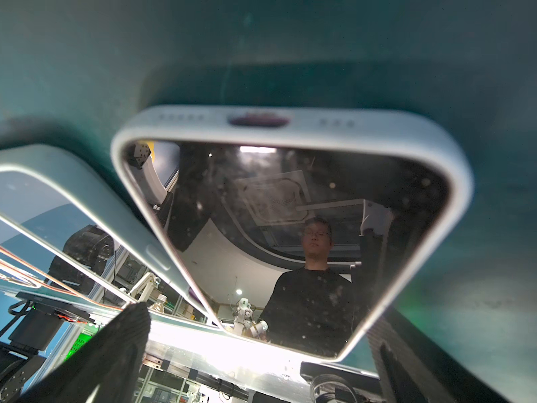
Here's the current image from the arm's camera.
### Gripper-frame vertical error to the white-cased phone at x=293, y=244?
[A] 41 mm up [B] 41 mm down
A

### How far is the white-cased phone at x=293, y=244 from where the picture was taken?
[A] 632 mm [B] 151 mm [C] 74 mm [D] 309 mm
C

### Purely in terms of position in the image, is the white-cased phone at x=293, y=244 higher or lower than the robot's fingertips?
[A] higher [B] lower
A

